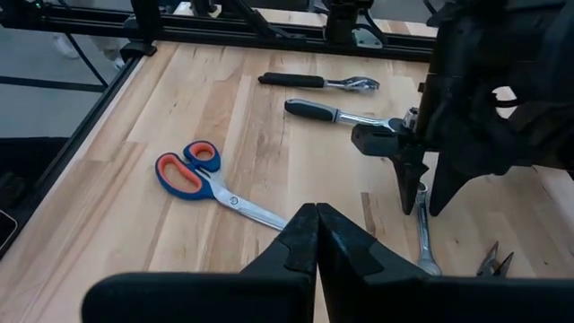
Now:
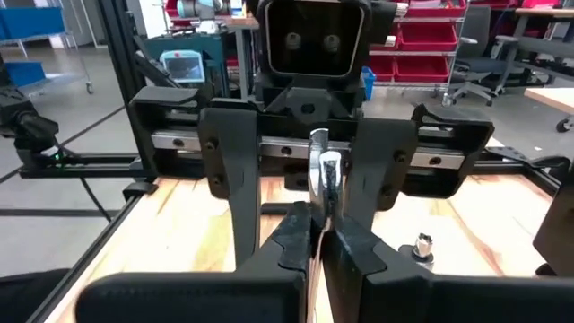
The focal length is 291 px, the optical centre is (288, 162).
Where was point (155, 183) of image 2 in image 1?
[153, 45]
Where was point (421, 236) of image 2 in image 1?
[411, 110]
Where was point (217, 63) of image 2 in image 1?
out of view
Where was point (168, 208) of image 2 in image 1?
[170, 71]
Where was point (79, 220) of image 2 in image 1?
[62, 92]
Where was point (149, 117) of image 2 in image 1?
moved
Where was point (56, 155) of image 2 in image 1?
[36, 3]
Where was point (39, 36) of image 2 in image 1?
out of view
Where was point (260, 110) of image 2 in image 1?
moved
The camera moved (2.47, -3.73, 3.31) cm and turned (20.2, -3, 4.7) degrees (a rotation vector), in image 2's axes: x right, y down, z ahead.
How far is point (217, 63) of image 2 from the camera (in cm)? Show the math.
Match in image 1: out of view, so can't triangulate
Depth by eye ≈ 227.1 cm
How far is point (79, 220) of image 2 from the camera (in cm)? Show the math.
Match in image 1: (62, 92)
Lens distortion: small
With the camera's turn undone = (62, 92) rotated by (-20.2, 3, -4.7) degrees = (87, 214)
Parallax in x = 87 - 79 = 8 px, too small to triangulate
Depth by eye ≈ 172.1 cm
